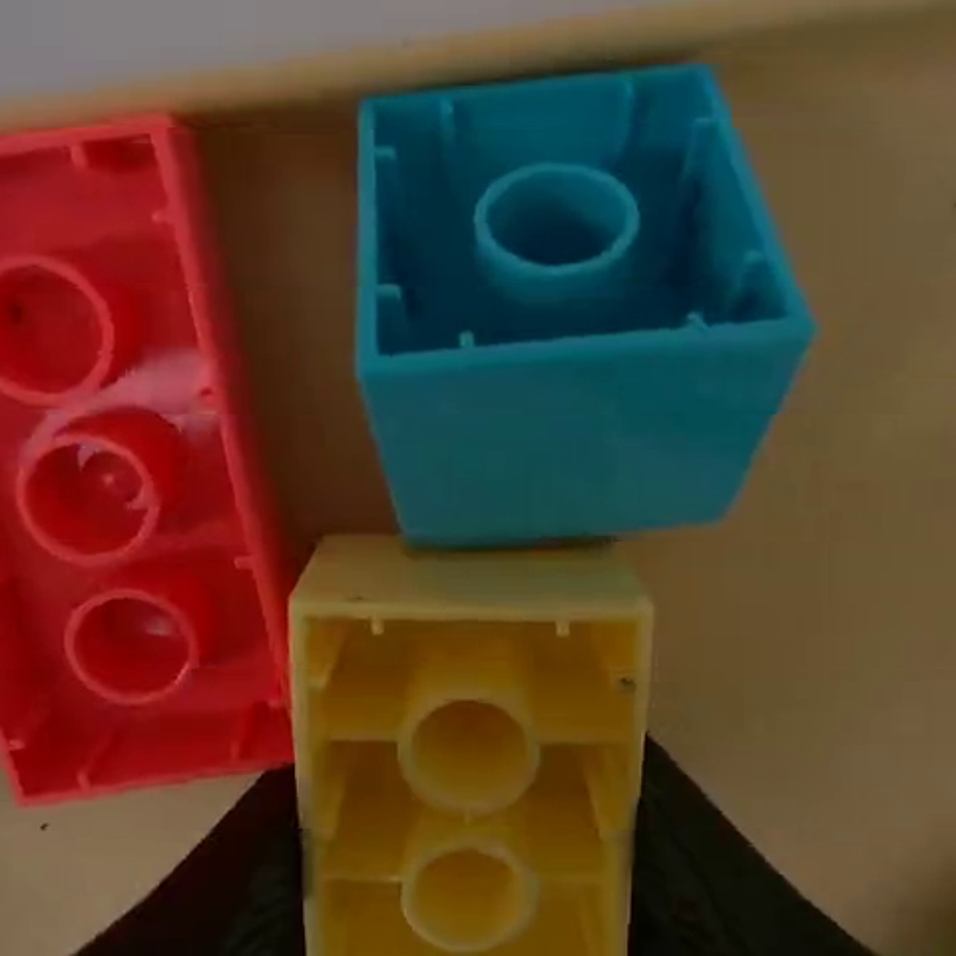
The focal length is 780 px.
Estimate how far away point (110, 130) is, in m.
0.071
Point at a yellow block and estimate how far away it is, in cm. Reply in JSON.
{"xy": [471, 582], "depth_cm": 7.6}
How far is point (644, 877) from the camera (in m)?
0.072
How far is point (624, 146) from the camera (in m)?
0.070
